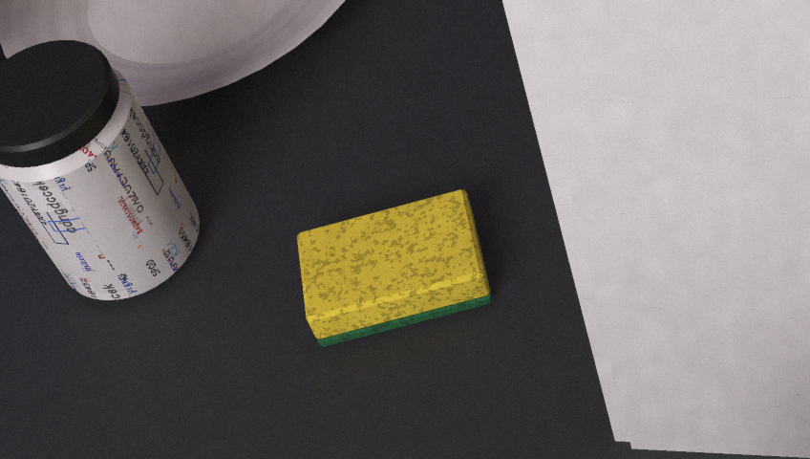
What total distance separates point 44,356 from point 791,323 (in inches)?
15.54

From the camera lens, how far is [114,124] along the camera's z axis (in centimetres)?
69.8

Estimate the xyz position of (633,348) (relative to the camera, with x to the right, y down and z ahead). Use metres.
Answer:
(0.091, 0.047, 0.580)

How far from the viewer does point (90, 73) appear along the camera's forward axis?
0.699m

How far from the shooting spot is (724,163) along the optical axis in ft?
1.580

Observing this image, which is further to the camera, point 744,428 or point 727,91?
point 744,428

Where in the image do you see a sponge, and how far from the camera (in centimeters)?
(393,268), 70.7 centimeters

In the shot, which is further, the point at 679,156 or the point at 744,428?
the point at 744,428

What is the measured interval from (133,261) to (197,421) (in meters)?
0.092

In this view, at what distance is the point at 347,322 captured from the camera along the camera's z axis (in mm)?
706

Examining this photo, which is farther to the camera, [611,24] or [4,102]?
[4,102]

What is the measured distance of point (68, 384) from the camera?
0.743 metres

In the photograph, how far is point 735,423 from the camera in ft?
2.000

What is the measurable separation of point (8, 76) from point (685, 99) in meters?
0.379

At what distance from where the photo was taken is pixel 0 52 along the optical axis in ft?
3.036

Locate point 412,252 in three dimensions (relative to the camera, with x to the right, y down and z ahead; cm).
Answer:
(0.3, 1.1, 71.0)

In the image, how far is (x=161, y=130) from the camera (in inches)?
33.23

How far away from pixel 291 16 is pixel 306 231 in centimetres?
18.1
